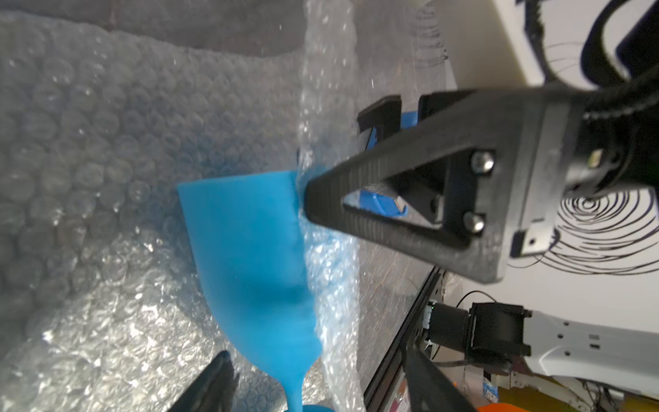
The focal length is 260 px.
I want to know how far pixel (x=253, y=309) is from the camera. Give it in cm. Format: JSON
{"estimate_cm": 10.7}

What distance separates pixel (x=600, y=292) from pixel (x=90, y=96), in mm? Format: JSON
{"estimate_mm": 860}

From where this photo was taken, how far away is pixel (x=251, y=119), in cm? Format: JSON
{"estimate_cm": 17.3}

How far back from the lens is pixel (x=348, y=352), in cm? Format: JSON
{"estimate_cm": 12.5}

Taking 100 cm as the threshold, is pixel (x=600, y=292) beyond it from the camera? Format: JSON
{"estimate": false}

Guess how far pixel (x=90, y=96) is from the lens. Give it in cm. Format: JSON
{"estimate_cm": 10.7}

